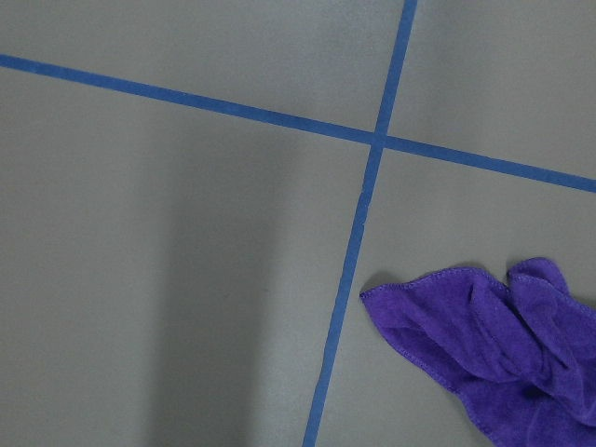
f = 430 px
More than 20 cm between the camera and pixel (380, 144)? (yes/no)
yes
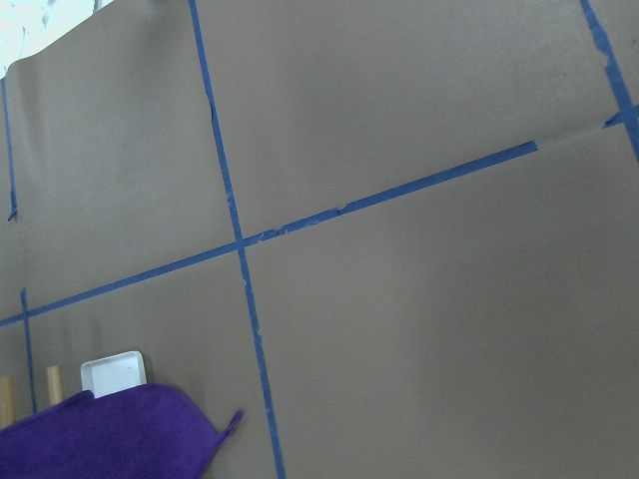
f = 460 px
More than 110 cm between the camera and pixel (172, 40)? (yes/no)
no
